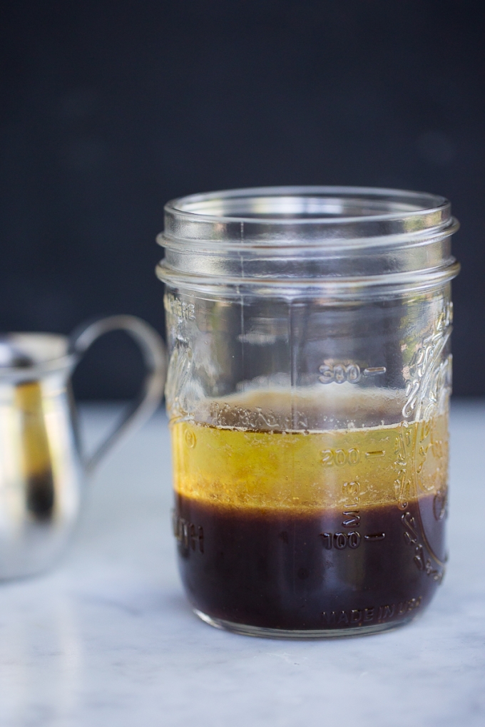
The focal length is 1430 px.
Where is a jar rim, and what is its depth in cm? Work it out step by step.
Position in the image: (307, 239)
Opposite edges: (157, 239), (456, 229)
Size in the image = √((456 − 157)² + (239 − 229)²) = 299 px
Physical size ≈ 8.5 cm
Depth = focal length × physical size ÷ size in the image = 1430 × 8.5 ÷ 299 = 40.7 cm
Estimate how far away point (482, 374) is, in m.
0.677
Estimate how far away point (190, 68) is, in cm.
62.4
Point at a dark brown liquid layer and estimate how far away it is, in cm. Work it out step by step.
Position in the image: (307, 564)
Opposite edges: (180, 559), (442, 571)
Size in the image = √((442 − 180)² + (571 − 559)²) = 262 px
Physical size ≈ 7.4 cm
Depth = focal length × physical size ÷ size in the image = 1430 × 7.4 ÷ 262 = 40.4 cm
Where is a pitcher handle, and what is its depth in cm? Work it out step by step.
Position in the image: (149, 383)
Opposite edges: (95, 468), (125, 316)
Size in the image = √((125 − 95)² + (468 − 316)²) = 155 px
Physical size ≈ 5.5 cm
Depth = focal length × physical size ÷ size in the image = 1430 × 5.5 ÷ 155 = 50.7 cm
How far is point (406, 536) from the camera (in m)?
0.408
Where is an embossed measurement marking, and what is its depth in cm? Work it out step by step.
Position in the image: (346, 372)
Opposite edges: (320, 373), (386, 370)
Size in the image = √((386 − 320)² + (373 − 370)²) = 66 px
Physical size ≈ 1.8 cm
Depth = focal length × physical size ÷ size in the image = 1430 × 1.8 ÷ 66 = 39.0 cm
